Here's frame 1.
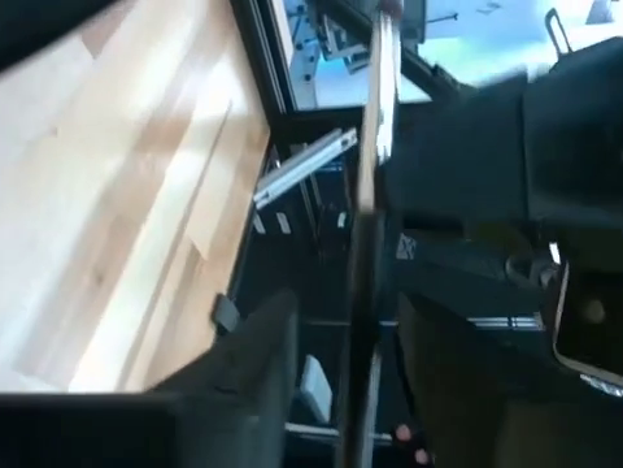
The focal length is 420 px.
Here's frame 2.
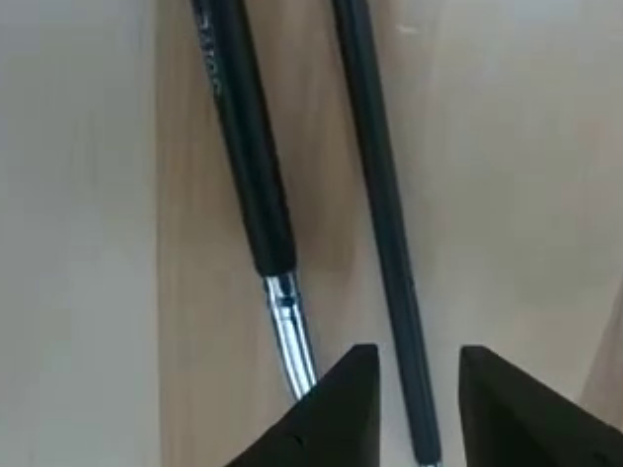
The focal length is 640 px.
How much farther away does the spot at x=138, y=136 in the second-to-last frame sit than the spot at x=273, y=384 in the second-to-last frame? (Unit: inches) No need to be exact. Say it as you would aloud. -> Eight inches
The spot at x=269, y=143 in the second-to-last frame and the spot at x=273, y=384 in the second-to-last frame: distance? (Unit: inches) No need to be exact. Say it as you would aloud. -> Eighteen inches
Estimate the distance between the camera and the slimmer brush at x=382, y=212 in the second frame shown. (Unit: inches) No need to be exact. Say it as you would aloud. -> Four inches
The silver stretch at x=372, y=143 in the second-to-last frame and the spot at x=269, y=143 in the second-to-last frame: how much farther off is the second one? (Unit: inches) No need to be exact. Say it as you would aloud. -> Sixteen inches
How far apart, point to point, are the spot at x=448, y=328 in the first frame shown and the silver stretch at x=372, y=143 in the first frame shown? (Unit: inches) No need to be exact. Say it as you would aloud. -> Two inches
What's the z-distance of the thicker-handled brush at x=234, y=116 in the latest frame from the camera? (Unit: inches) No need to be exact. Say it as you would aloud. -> Four inches
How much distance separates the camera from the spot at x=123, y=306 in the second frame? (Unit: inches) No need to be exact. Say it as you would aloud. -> Five inches
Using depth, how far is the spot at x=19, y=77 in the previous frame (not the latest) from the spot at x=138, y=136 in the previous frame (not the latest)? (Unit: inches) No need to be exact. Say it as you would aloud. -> Three inches
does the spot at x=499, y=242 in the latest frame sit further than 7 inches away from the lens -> No
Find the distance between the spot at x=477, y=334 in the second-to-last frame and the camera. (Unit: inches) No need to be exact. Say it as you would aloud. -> Three inches
